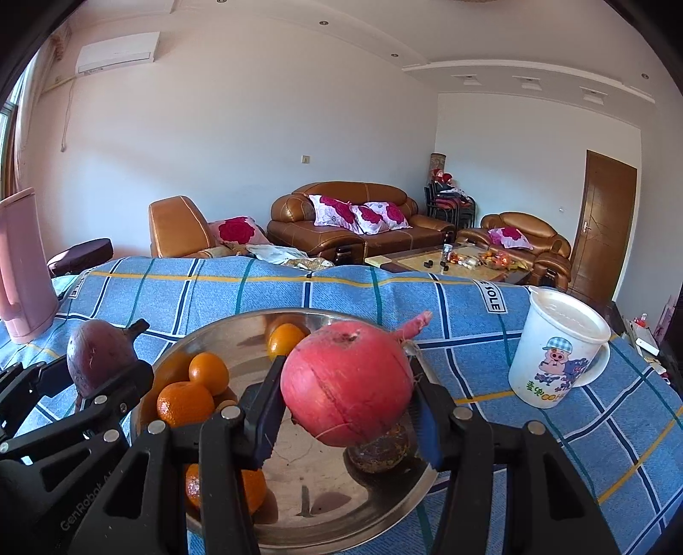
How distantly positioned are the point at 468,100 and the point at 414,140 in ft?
4.38

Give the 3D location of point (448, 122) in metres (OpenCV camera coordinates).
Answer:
(1.781, -2.957, 3.557)

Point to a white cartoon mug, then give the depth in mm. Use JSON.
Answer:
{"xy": [559, 346], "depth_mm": 165}

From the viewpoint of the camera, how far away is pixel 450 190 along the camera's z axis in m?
3.44

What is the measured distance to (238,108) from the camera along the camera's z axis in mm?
1888

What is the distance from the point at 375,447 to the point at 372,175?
3521mm

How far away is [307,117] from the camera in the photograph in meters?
2.38

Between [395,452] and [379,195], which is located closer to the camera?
[395,452]

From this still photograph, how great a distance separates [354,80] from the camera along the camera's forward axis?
249.2 centimetres

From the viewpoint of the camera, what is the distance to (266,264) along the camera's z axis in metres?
0.31

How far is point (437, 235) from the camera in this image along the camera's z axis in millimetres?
2988

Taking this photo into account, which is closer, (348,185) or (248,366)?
(248,366)

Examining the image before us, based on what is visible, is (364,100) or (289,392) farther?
(364,100)

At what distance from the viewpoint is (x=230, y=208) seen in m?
2.27

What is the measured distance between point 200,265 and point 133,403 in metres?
0.24

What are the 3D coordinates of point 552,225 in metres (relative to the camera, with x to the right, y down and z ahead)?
(2.952, -0.979, 2.773)

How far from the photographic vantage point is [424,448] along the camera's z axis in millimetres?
75

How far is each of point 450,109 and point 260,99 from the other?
3.28 meters

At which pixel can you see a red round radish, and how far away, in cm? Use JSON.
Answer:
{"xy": [346, 380], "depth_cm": 8.1}
